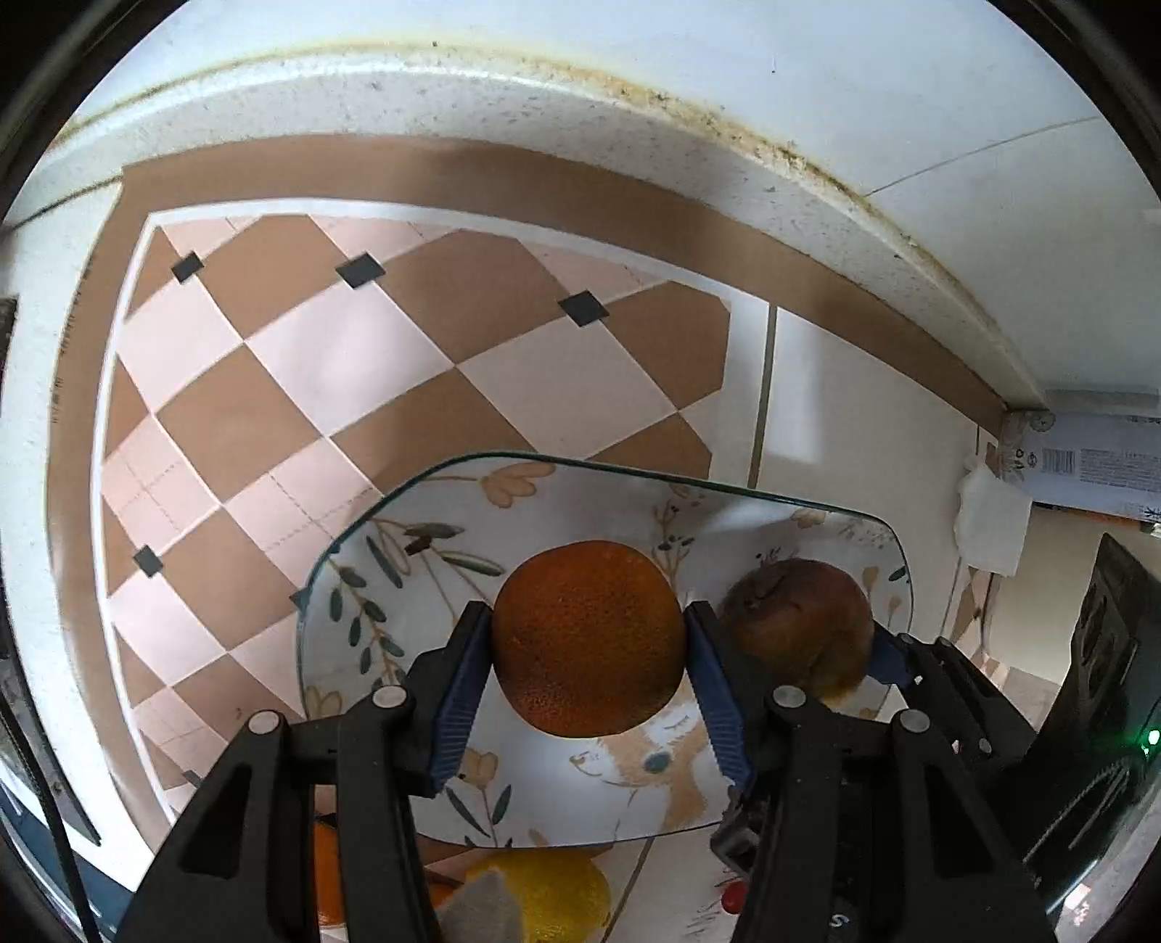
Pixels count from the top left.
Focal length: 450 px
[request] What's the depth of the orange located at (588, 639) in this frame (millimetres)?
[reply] roughly 96 mm
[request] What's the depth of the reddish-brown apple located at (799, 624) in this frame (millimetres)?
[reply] roughly 122 mm
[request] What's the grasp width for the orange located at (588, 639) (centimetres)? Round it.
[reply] roughly 5 cm
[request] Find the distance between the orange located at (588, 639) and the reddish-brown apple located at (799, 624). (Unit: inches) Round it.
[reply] roughly 3 in
